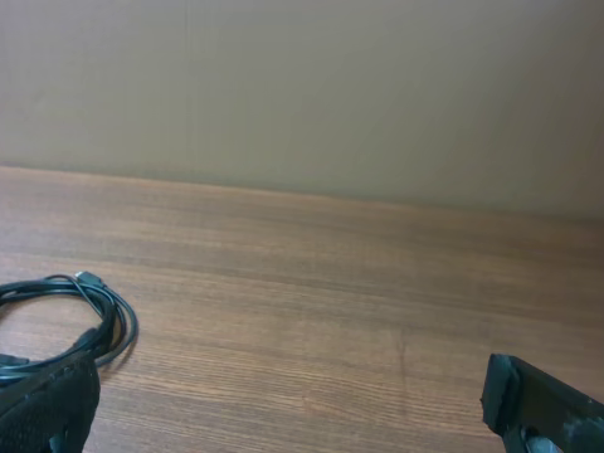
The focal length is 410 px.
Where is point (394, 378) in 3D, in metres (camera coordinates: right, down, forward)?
(0.073, 0.120, 0.322)

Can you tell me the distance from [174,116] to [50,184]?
0.689 feet

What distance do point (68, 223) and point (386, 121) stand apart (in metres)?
0.443

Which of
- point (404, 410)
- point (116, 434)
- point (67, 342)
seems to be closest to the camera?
point (116, 434)

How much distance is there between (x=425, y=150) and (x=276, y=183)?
229 mm

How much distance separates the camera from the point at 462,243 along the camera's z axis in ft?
1.714

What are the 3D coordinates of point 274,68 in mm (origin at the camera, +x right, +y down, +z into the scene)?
(-37, -217, 560)

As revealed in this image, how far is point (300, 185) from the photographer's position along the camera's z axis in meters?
0.637

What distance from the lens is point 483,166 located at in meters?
0.598

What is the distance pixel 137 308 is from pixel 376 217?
1.105ft

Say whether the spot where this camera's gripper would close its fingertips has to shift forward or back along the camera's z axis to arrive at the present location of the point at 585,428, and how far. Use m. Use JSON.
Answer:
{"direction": "back", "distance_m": 0.029}

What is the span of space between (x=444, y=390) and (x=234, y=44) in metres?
0.484

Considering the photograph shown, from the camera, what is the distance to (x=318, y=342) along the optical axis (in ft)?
1.150

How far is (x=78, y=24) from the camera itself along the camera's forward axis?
553 mm

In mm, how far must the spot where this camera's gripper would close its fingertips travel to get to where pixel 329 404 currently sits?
224

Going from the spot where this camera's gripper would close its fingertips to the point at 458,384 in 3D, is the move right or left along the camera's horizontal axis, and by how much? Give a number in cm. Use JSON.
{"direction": "right", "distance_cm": 12.4}

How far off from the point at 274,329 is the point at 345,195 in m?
0.319

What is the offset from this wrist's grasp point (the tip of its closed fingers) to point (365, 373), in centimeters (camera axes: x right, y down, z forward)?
(5.2, 8.2, 22.9)

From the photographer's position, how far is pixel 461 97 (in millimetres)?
556

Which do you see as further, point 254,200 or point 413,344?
point 254,200

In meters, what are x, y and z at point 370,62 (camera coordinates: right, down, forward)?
(0.092, -0.220, 0.545)

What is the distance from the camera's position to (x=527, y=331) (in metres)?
0.381

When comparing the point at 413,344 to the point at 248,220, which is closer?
the point at 413,344

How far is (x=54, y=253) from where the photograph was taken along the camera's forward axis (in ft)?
1.449

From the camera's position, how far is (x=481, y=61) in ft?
1.748

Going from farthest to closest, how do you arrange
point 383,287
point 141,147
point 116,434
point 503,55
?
point 141,147
point 503,55
point 383,287
point 116,434

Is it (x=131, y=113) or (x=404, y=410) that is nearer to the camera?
(x=404, y=410)
